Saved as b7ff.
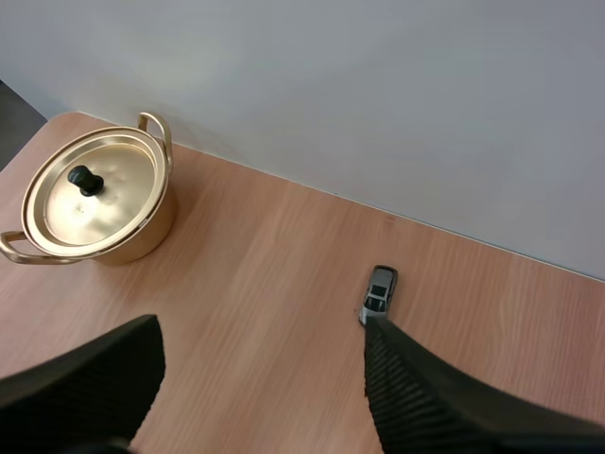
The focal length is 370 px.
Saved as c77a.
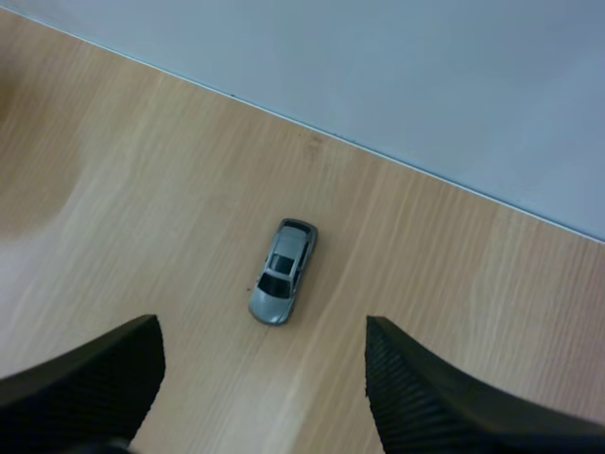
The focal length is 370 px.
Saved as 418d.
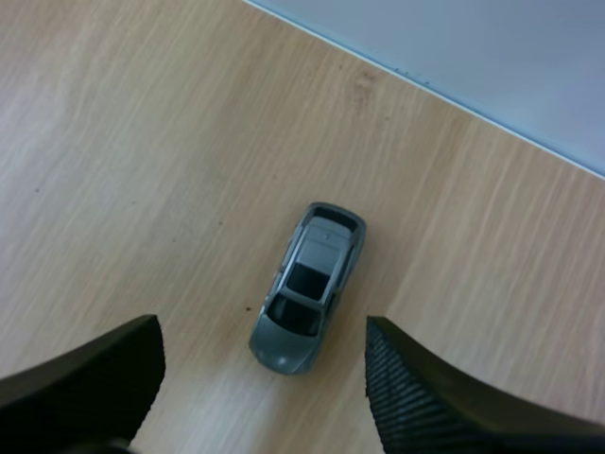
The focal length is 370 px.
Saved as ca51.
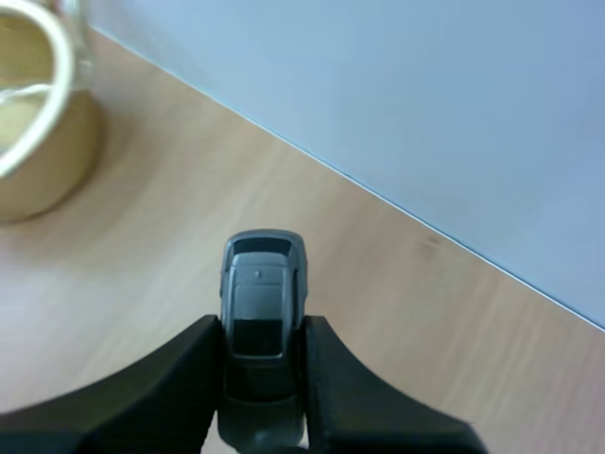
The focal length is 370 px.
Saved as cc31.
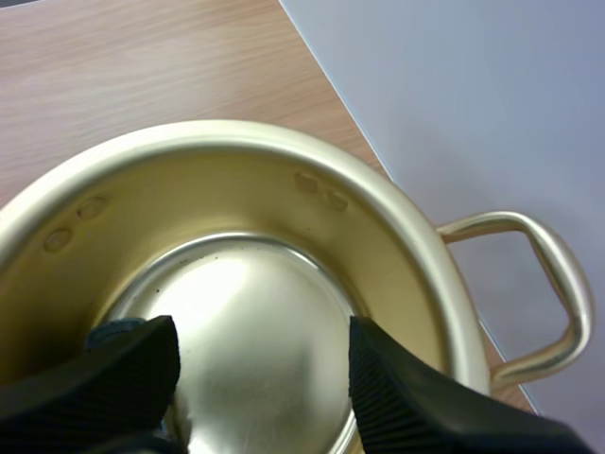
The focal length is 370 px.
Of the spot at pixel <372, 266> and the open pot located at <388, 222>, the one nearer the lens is the open pot located at <388, 222>.
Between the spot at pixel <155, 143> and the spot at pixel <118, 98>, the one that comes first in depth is the spot at pixel <155, 143>.
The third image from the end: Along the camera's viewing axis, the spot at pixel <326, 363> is 14.9 cm out.
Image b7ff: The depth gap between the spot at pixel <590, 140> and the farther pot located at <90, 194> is 17.0 cm.
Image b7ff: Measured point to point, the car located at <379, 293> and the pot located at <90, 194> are 32.5 cm apart.
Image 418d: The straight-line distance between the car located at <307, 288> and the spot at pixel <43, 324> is 11.4 cm.
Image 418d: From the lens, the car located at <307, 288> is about 13.1 cm away.
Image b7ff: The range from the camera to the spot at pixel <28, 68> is 51.2 cm.
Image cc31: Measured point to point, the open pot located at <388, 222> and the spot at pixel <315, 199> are 3.7 cm apart.
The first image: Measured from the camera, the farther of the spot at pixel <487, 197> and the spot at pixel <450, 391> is the spot at pixel <487, 197>.
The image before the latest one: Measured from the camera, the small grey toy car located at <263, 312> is 10.4 cm away.
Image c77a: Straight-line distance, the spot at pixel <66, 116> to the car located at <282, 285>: 21.3 cm.
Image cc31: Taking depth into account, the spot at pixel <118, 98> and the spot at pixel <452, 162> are 19.1 cm apart.
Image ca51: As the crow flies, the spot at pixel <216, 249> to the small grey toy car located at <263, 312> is 15.7 cm.
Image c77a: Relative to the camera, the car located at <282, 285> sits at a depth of 21.8 cm.
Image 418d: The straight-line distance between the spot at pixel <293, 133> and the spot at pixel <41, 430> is 13.0 cm.
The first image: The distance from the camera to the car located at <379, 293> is 36.1 cm.
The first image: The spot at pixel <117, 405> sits 8.7 cm from the camera.
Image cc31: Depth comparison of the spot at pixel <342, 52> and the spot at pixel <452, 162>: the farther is the spot at pixel <342, 52>.
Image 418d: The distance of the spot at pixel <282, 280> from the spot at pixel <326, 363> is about 4.3 cm.
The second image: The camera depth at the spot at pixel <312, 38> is 17.0 cm.
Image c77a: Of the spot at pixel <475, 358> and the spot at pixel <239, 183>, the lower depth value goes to the spot at pixel <475, 358>.
